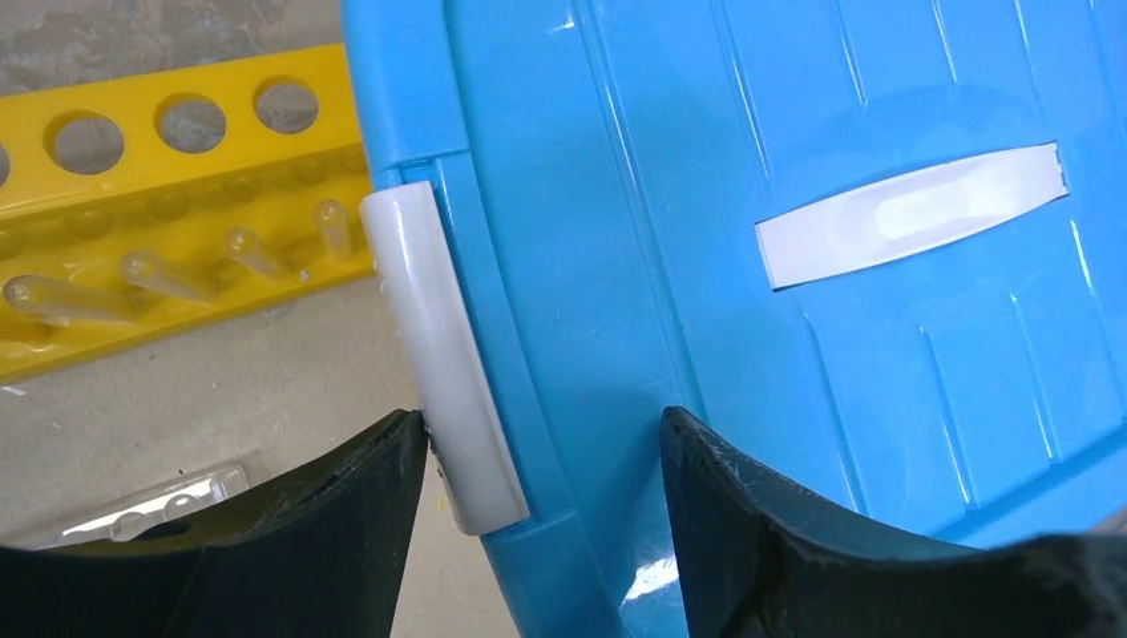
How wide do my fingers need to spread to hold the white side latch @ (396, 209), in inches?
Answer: roughly 0.6 inches
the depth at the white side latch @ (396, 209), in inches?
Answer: roughly 4.8 inches
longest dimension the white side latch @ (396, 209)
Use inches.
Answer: roughly 3.1 inches
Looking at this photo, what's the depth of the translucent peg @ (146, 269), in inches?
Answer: roughly 7.6 inches
